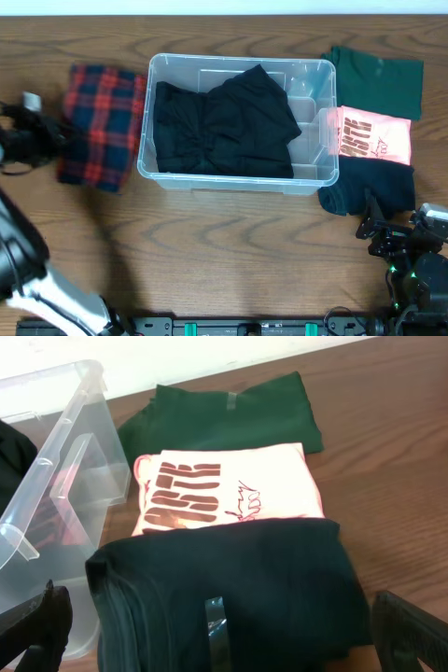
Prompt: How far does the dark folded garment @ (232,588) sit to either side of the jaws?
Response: right 8mm

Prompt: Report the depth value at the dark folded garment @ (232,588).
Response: 208mm

